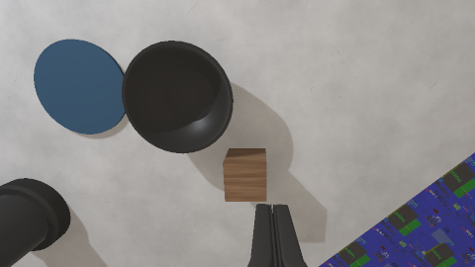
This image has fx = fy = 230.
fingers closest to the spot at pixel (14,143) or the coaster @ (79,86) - The coaster @ (79,86)
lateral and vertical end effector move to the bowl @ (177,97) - Left by 87 mm; up by 11 mm
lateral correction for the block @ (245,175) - Left by 16 mm
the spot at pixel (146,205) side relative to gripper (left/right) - Left
